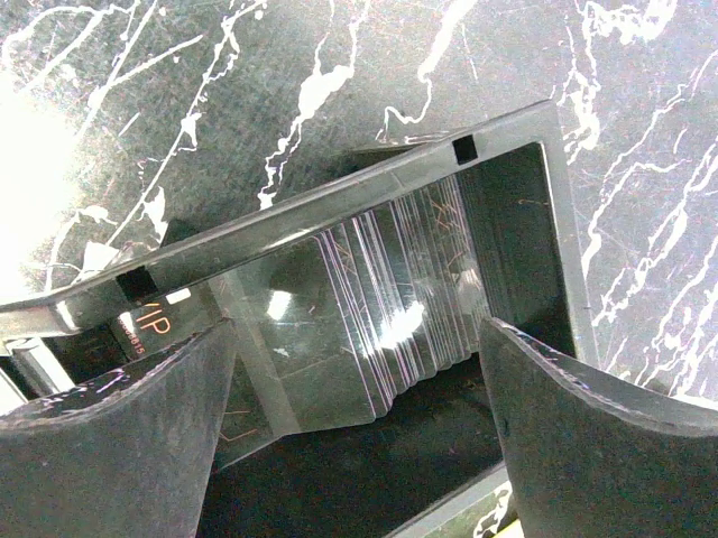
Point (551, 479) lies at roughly 3.7 inches from the camera.
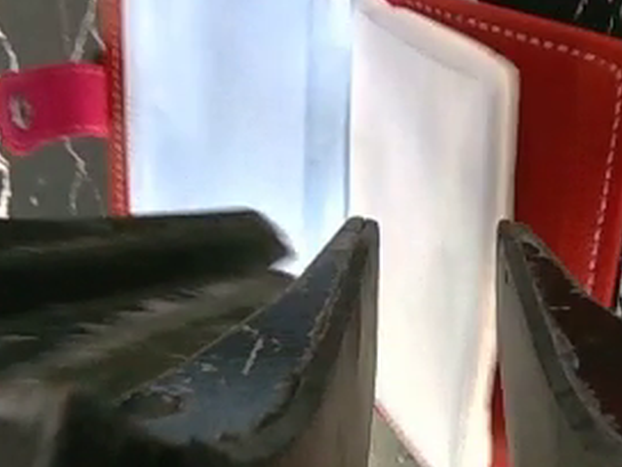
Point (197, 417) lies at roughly 3.0 inches from the camera.
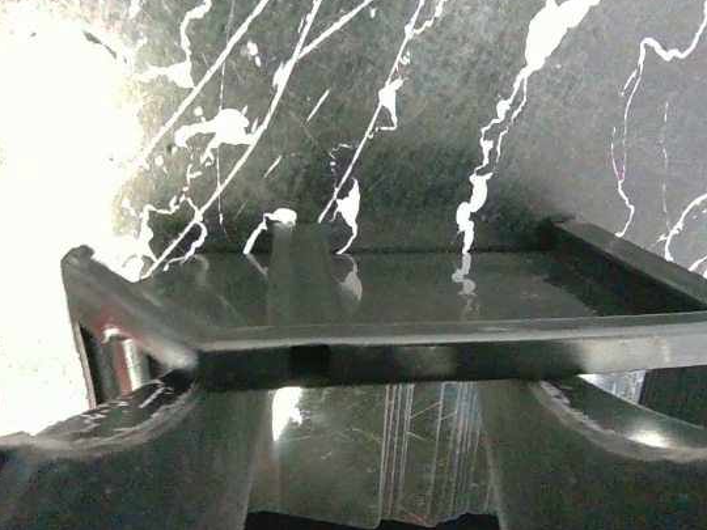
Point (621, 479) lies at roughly 2.5 inches from the camera.
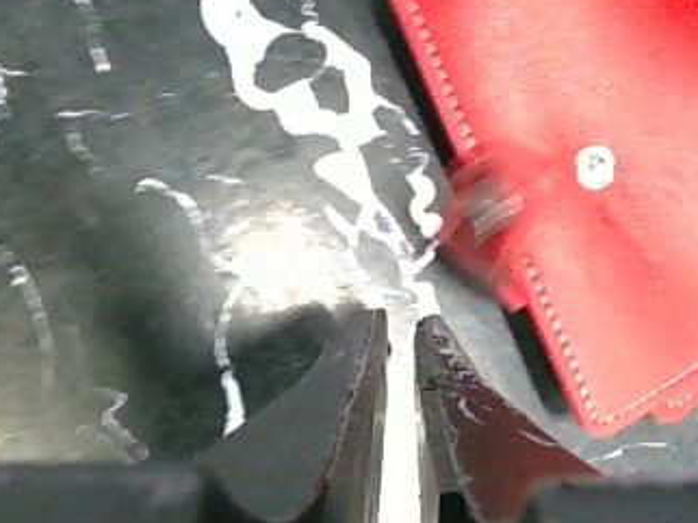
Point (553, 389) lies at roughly 7.3 inches from the camera.
